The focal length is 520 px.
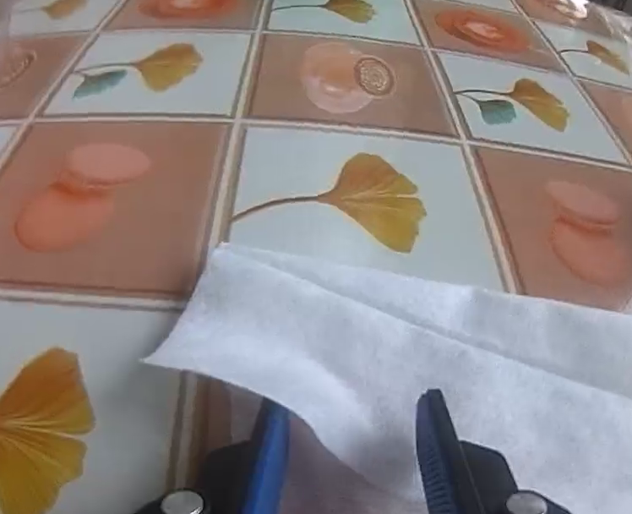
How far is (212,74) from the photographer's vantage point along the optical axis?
0.24 metres

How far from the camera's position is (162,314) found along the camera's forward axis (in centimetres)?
14.9

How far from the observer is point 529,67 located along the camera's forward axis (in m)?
0.29

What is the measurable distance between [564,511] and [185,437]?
9.2cm

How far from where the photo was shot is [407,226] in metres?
0.18

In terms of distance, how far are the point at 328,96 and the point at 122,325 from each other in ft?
0.48

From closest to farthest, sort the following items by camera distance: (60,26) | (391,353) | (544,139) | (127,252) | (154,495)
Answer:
(154,495), (391,353), (127,252), (544,139), (60,26)

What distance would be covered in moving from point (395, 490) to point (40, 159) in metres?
0.18

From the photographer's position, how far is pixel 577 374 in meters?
0.14

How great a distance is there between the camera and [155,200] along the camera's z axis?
180 mm

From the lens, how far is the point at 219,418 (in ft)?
0.42

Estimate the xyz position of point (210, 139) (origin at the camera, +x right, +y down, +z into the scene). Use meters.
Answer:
(-0.043, -0.049, 0.207)

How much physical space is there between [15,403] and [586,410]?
0.16 m

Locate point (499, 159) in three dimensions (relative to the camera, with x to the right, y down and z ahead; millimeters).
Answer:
(82, -45, 220)

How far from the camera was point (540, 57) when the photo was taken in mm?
309

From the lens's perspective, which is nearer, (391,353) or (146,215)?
(391,353)

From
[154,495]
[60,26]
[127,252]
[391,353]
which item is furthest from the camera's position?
[60,26]

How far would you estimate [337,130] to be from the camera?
0.22m

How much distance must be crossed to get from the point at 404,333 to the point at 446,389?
20 mm

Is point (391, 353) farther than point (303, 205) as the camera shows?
No

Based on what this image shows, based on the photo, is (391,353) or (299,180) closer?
(391,353)

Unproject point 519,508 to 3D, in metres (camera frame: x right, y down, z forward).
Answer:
(0.032, 0.040, 0.071)

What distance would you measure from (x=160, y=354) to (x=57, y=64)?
0.651ft
